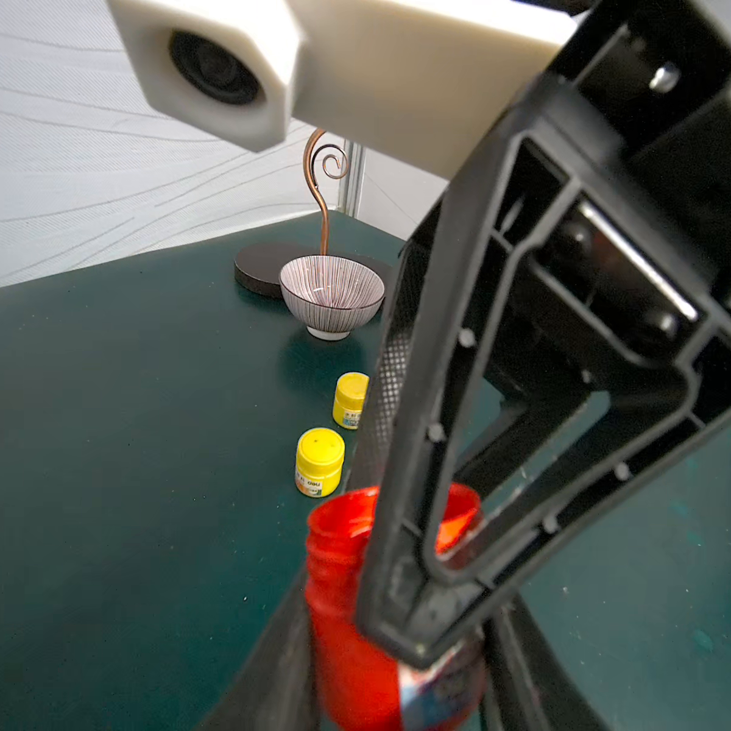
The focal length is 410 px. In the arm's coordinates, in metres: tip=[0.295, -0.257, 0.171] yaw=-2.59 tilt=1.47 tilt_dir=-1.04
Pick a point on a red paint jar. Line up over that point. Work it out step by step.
Red paint jar: at (374, 694)
Spot straight below the gripper: (408, 585)
Gap right in the picture ≈ -0.008 m
Gap up in the picture ≈ -0.024 m
Picture right, in the arm's axes = (cos(yaw), sin(yaw)) = (cos(-2.59), sin(-2.59)) = (-0.852, -0.524)
Picture up, in the arm's axes = (-sin(yaw), cos(yaw)) = (0.524, -0.852)
Move = gap right * picture right + gap up * picture up = -0.008 * (-0.852, -0.524) + (-0.024) * (0.524, -0.852) = (-0.006, 0.025) m
Goal = tip + move = (0.295, -0.257) + (-0.006, 0.025) = (0.289, -0.232) m
Distance to move = sqrt((-0.006)^2 + 0.025^2) = 0.026 m
Lined up already (within 0.02 m)? 0.026 >= 0.02, so no
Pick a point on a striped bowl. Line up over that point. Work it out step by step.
Striped bowl: at (334, 293)
Spot straight below the gripper: (408, 585)
Gap right in the picture ≈ -0.063 m
Gap up in the picture ≈ 0.384 m
Picture right, in the arm's axes = (cos(yaw), sin(yaw)) = (cos(-2.59), sin(-2.59)) = (-0.852, -0.524)
Picture up, in the arm's axes = (-sin(yaw), cos(yaw)) = (0.524, -0.852)
Move = gap right * picture right + gap up * picture up = -0.063 * (-0.852, -0.524) + 0.384 * (0.524, -0.852) = (0.255, -0.294) m
Goal = tip + move = (0.295, -0.257) + (0.255, -0.294) = (0.550, -0.551) m
Distance to move = sqrt(0.255^2 + (-0.294)^2) = 0.389 m
Lined up already (within 0.02 m)? 0.389 >= 0.02, so no
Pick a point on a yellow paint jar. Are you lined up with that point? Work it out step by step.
Yellow paint jar: at (322, 445)
Spot straight below the gripper: (408, 585)
Gap right in the picture ≈ -0.038 m
Gap up in the picture ≈ 0.155 m
Picture right, in the arm's axes = (cos(yaw), sin(yaw)) = (cos(-2.59), sin(-2.59)) = (-0.852, -0.524)
Picture up, in the arm's axes = (-sin(yaw), cos(yaw)) = (0.524, -0.852)
Move = gap right * picture right + gap up * picture up = -0.038 * (-0.852, -0.524) + 0.155 * (0.524, -0.852) = (0.114, -0.112) m
Goal = tip + move = (0.295, -0.257) + (0.114, -0.112) = (0.409, -0.369) m
Distance to move = sqrt(0.114^2 + (-0.112)^2) = 0.160 m
Lined up (within 0.02 m)? 0.160 >= 0.02, so no
